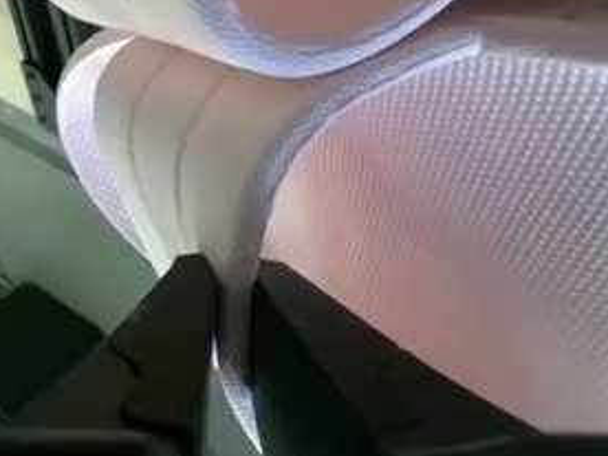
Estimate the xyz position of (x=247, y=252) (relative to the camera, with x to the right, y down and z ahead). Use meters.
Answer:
(-0.008, 0.003, 0.099)

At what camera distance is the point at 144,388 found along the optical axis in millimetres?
64

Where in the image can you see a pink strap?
(181, 197)

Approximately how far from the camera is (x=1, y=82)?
0.57m

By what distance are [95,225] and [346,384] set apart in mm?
2752

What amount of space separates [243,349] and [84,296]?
10.530 ft

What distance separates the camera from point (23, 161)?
275.4 cm

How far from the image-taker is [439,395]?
6.9cm

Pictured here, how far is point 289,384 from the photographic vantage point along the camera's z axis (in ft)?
0.27

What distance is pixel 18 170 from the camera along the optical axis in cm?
280.8

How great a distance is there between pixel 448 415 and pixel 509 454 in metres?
0.02

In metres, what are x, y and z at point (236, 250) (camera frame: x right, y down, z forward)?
(-0.010, 0.003, 0.099)

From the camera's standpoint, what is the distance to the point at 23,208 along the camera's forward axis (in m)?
3.02

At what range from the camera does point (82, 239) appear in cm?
283.0
